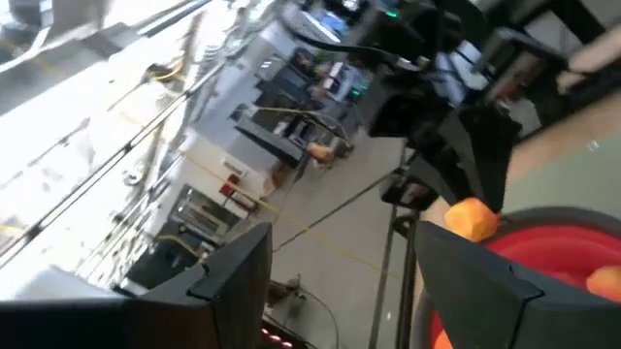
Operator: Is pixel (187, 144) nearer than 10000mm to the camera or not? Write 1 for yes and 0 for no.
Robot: 1
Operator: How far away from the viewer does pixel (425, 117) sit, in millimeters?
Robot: Roughly 270mm from the viewpoint.
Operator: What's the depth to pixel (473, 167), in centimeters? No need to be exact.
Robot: About 22cm.
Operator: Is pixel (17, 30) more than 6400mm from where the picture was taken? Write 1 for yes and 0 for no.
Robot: 0
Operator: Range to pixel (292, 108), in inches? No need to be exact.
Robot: The depth is 211in.
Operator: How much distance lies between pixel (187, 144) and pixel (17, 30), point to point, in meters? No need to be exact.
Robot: Close to 2.65m.
